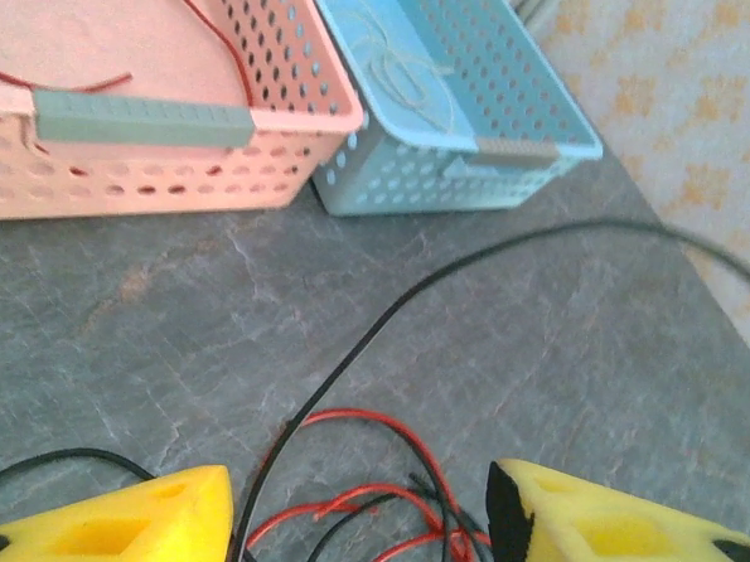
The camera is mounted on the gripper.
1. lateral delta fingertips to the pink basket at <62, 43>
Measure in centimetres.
left by 17.1
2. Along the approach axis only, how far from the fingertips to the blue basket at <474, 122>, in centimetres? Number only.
40.3
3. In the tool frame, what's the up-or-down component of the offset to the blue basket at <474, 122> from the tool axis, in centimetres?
up by 2.5
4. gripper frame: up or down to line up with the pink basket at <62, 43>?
up
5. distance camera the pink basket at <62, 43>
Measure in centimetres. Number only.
28.1
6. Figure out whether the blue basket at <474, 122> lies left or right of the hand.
right
